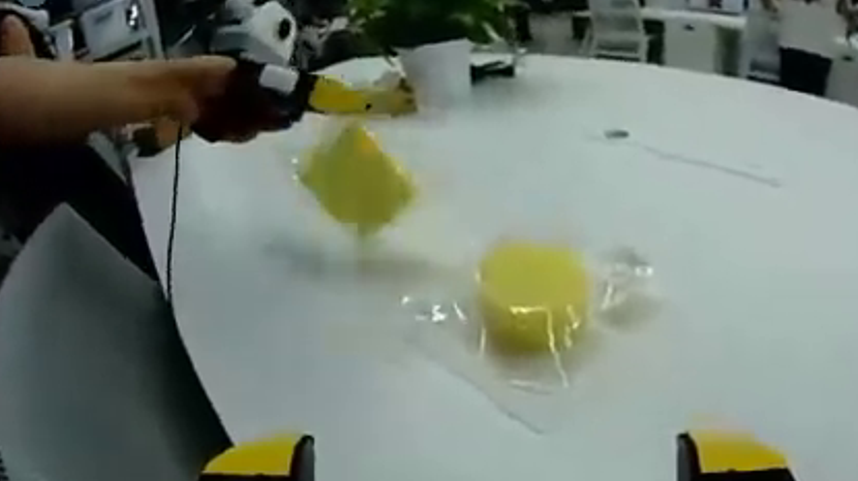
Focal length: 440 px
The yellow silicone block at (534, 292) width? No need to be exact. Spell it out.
seven centimetres
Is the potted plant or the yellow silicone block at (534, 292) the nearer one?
the yellow silicone block
